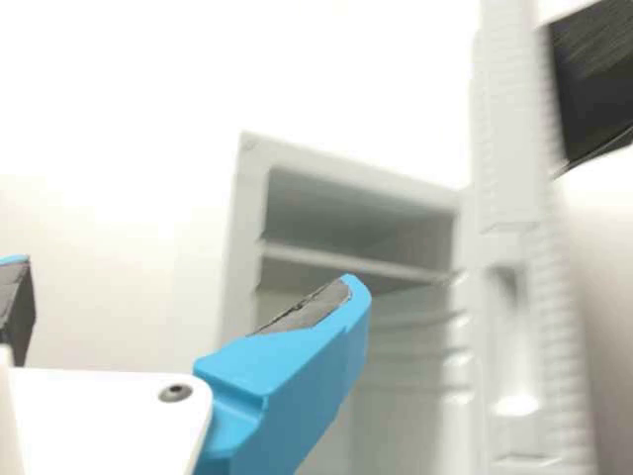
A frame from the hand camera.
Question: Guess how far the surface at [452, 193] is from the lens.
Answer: 41.4 centimetres

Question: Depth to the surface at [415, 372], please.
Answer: 43.8 centimetres

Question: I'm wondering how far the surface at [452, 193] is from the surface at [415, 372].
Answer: 17.7 centimetres

